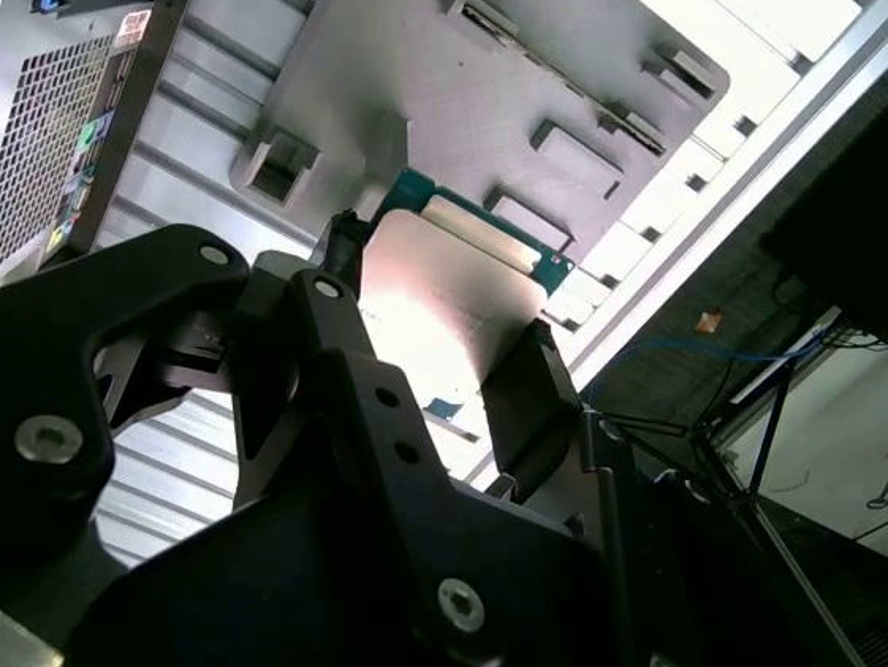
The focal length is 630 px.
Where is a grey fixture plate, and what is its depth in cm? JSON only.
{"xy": [387, 84], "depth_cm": 34.9}
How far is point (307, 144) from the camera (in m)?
0.365
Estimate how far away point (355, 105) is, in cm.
35.5
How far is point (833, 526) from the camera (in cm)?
150.5
